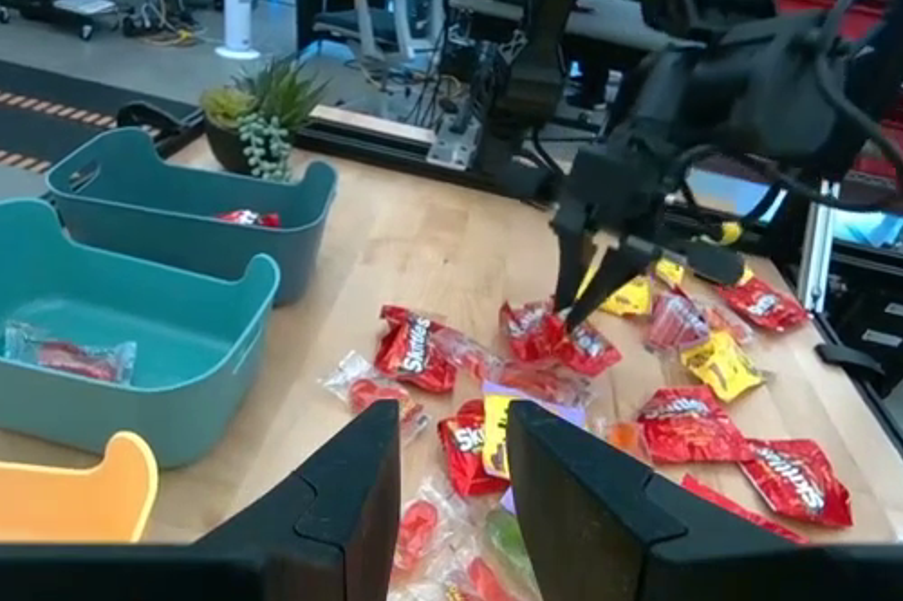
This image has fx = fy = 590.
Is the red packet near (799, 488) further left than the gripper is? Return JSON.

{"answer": false}

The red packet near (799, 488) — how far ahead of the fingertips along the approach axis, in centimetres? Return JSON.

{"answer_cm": 23.3}

